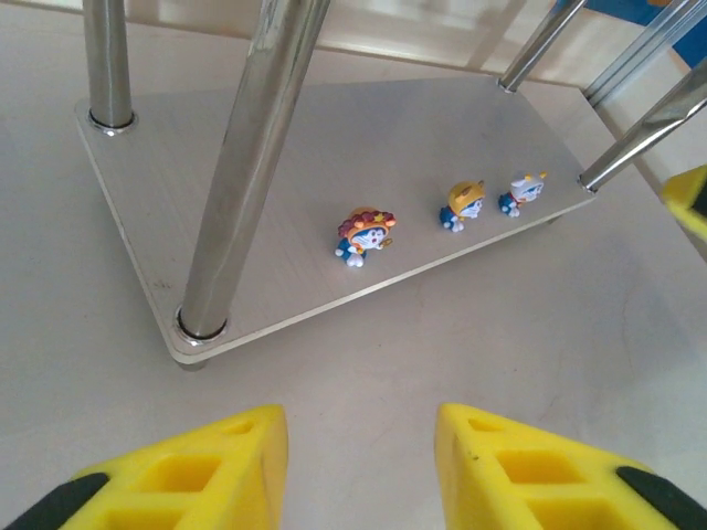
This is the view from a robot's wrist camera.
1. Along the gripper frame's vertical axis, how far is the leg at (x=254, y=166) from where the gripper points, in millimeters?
41 up
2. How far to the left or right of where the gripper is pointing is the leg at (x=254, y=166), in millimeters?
33 to the left
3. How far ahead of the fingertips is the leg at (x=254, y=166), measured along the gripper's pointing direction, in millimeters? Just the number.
67
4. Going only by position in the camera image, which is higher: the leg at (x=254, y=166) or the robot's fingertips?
the leg at (x=254, y=166)
